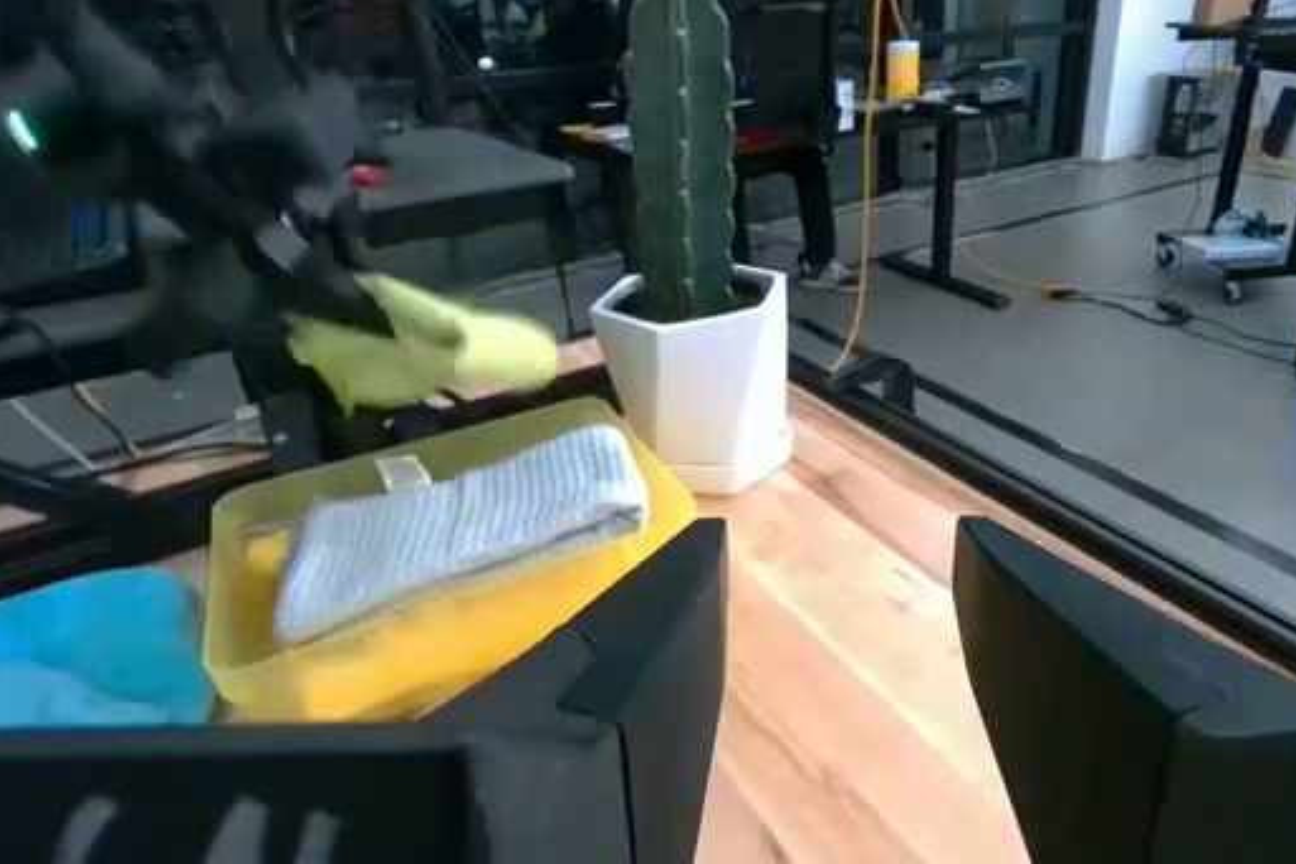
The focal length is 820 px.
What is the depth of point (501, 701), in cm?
6.0
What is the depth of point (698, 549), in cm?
9.3
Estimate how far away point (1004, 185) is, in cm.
499.0
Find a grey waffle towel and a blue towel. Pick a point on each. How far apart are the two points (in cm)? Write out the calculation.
Grey waffle towel: at (552, 501), depth ≈ 47.7 cm
Blue towel: at (77, 653), depth ≈ 45.1 cm
Difference across the image ≈ 27.1 cm
Depth difference = 47.7 - 45.1 = 2.6 cm
Distance = √(difference across the image² + depth difference²) = √(27.1² + 2.6²) = 27.2 cm
